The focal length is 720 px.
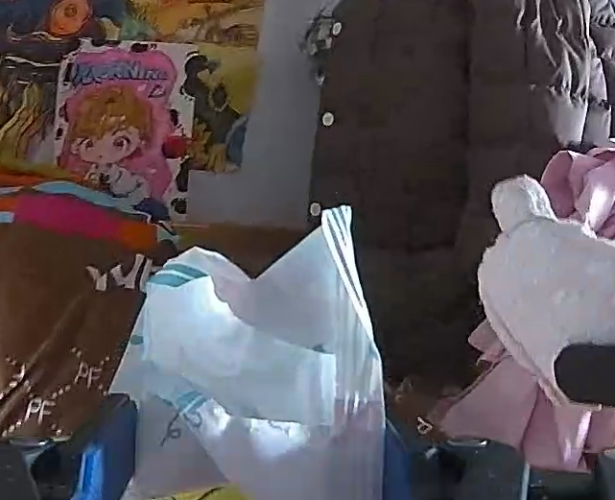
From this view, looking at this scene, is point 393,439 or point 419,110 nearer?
point 393,439

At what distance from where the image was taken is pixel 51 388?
76.7 cm

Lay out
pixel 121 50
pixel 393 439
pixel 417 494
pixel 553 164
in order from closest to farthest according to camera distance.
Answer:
pixel 417 494 < pixel 393 439 < pixel 553 164 < pixel 121 50

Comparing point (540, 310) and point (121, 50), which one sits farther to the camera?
point (121, 50)

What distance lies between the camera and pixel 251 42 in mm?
1319

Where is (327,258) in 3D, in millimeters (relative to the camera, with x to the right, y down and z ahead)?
(4, 2, 143)

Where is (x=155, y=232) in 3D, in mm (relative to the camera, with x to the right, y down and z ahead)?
(-219, -25, 1026)

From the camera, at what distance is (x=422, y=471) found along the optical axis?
0.360 feet

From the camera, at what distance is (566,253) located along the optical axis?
0.219 metres

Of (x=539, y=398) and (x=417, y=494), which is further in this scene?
(x=539, y=398)

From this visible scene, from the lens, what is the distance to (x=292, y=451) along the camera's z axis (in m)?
0.128

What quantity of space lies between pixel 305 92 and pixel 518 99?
1.797ft

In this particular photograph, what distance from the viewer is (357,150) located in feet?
3.563

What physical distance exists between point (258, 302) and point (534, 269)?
0.122 meters

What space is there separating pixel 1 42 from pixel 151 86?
0.285 metres

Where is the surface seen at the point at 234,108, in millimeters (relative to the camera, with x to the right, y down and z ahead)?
(-136, -267, 1338)

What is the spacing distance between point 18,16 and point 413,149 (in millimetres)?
714

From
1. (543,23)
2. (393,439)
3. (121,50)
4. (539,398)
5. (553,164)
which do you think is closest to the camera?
(393,439)

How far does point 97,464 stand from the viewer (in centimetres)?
10.9

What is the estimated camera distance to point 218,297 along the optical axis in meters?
0.143

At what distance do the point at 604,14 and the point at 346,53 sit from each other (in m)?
0.476

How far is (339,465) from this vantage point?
12.8 cm

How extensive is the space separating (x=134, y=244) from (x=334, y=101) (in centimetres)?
38.7
